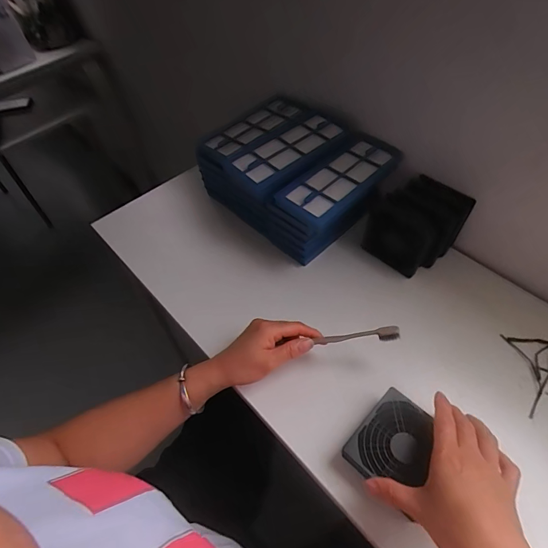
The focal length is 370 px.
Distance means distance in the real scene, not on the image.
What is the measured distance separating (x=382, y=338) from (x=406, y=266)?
0.17 metres

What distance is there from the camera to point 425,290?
0.56 m

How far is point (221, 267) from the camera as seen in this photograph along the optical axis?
2.303ft

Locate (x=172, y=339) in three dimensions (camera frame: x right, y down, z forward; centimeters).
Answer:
(-21.9, 14.1, 79.0)

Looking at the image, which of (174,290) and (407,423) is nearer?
(407,423)

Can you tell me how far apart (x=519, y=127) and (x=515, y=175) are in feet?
0.20

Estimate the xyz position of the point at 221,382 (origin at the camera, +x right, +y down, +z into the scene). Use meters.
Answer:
(-0.062, 0.129, 0.435)

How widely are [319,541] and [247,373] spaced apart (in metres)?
0.36

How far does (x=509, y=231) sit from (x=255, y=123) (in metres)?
0.42

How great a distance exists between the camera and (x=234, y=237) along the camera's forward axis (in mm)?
682

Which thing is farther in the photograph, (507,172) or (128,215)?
(128,215)

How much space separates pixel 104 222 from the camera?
2.179ft

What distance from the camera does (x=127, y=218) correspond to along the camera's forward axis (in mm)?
680

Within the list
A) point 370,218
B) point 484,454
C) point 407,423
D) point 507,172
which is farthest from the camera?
point 370,218

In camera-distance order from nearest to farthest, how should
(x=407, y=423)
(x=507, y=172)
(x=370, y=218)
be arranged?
(x=407, y=423)
(x=507, y=172)
(x=370, y=218)

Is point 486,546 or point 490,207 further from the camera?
point 490,207

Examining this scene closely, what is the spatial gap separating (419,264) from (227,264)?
0.34 m

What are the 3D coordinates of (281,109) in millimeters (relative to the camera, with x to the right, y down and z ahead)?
(13, -286, 641)

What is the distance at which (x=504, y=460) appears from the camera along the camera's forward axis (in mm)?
355

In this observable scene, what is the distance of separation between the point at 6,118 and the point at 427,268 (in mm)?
1295

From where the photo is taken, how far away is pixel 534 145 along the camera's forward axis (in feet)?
1.44

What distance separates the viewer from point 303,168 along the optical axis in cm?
54.5

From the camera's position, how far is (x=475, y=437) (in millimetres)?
360
